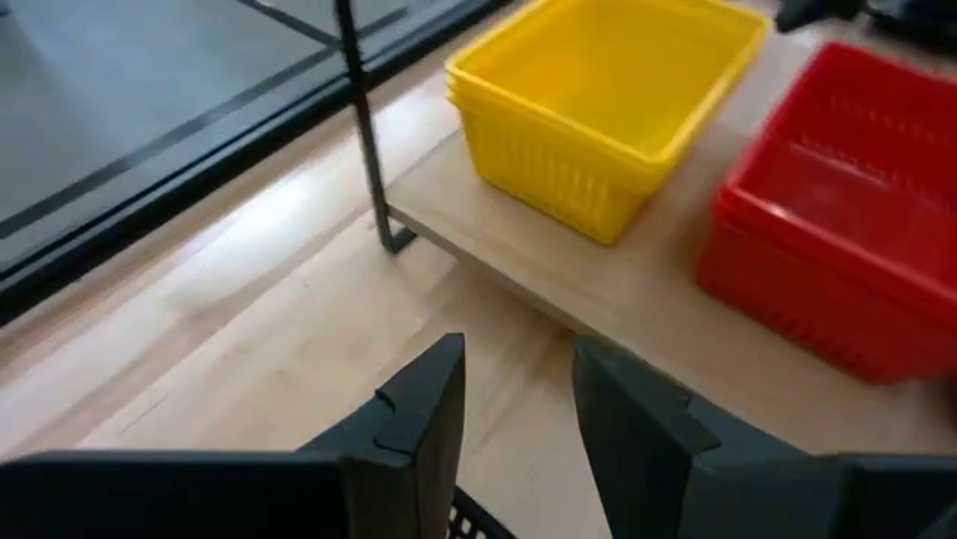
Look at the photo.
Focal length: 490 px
TCP centering move for the yellow basket seen at (x=589, y=84) = 62 millimetres to the right, 64 millimetres up
forward reach from the gripper tips to the yellow basket seen at (x=589, y=84) = 252 millimetres
the red basket seen at (x=829, y=256) distance from viewpoint = 192 millimetres
left or right from the jaws to the red basket seen at (x=829, y=256) = right
